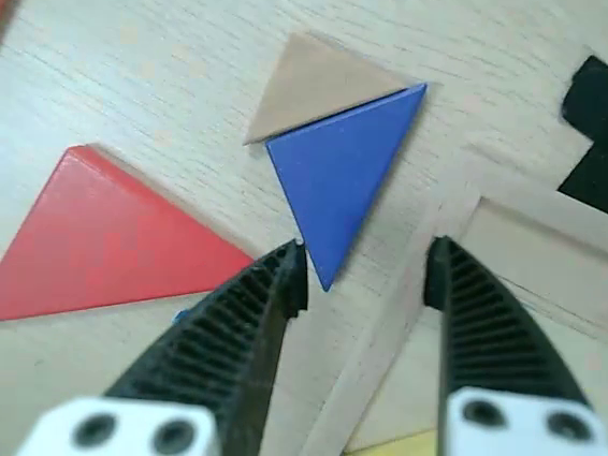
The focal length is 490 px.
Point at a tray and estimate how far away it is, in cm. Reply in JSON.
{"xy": [400, 302], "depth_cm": 15.0}
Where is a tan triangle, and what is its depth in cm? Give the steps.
Pixel: (316, 82)
Edges: (300, 32), (331, 115)
Size in pixels = √((331 − 300)² + (115 − 32)²) = 89 px
True size ≈ 2.5 cm
Distance from the camera = focal length × true size / size in pixels = 490 × 2.5 / 89 = 13.8 cm
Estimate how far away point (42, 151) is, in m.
0.152
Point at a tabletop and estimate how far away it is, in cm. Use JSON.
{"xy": [161, 39], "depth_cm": 14.3}
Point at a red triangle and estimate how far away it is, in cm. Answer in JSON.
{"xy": [106, 232], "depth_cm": 15.0}
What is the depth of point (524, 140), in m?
0.142
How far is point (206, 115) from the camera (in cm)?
14.7
